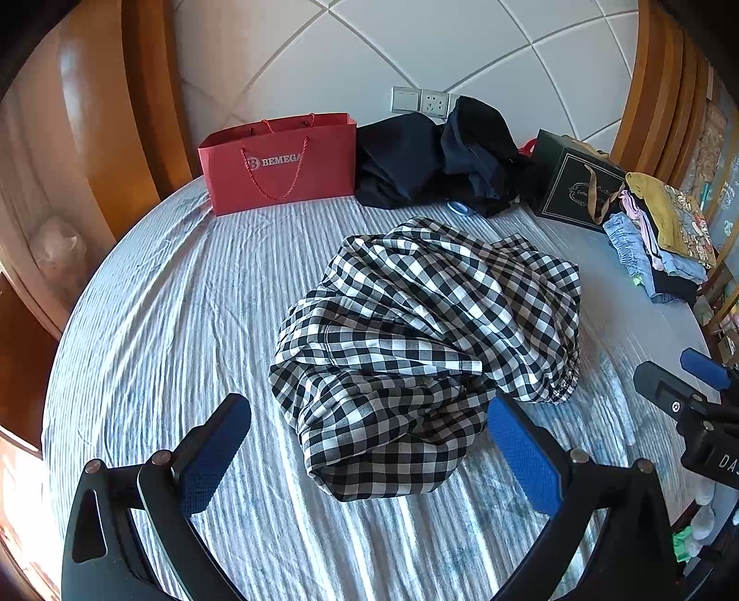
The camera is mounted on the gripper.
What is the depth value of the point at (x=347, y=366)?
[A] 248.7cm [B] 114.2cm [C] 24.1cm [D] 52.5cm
C
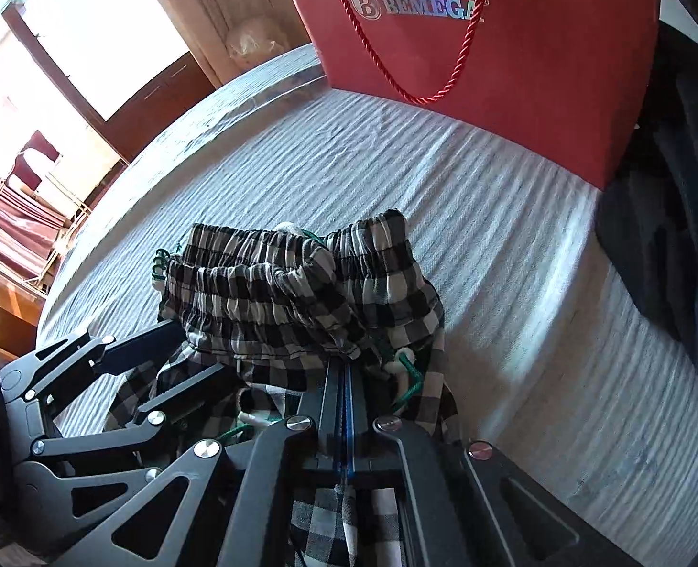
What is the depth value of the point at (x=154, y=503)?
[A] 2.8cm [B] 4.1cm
B
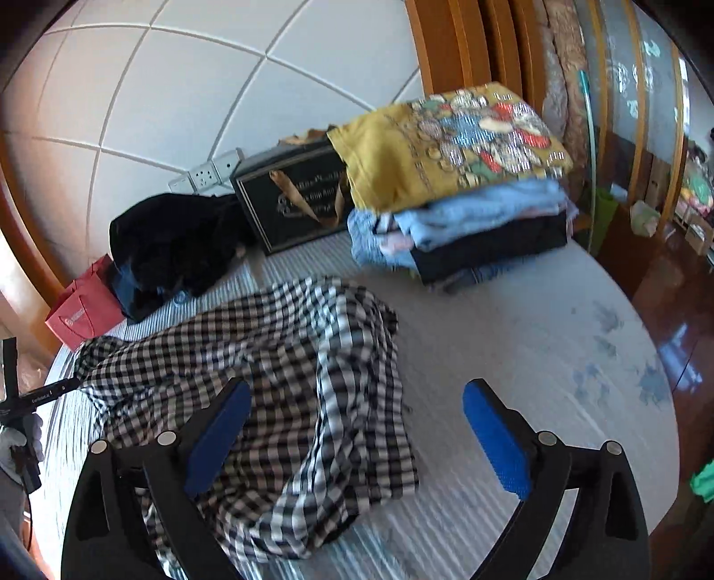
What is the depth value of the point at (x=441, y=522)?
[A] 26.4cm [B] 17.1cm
B
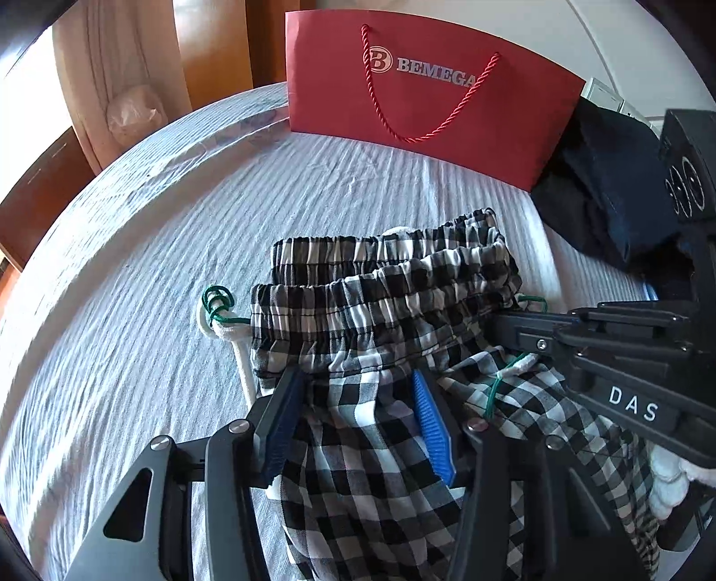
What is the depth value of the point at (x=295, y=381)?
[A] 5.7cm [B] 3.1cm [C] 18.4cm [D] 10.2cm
D
